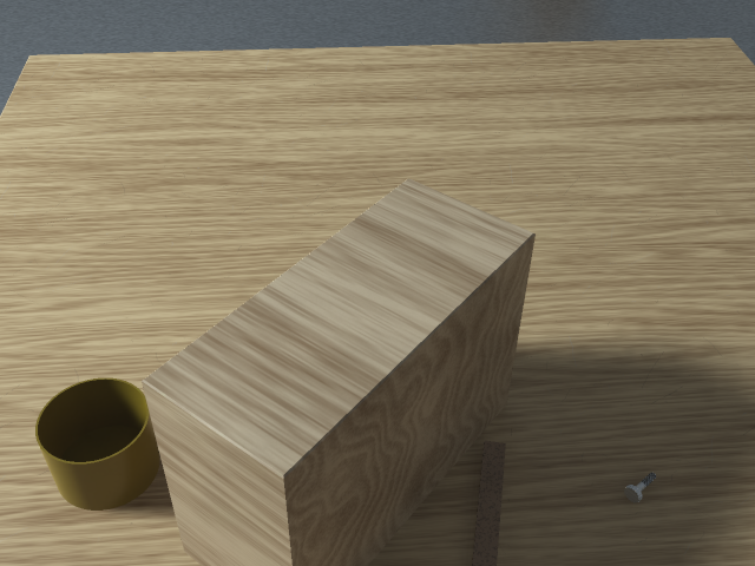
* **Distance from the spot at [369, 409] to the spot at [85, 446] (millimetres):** 208
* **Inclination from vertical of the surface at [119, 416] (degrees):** 1
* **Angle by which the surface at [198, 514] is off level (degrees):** 90
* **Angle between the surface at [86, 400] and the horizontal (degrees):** 89
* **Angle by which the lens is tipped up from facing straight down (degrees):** 49
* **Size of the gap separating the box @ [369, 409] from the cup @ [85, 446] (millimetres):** 43
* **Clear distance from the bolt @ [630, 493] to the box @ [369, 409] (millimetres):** 81
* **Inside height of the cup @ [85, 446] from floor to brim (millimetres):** 38
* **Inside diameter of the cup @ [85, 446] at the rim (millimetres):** 55
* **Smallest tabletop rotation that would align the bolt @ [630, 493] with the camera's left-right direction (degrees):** 41
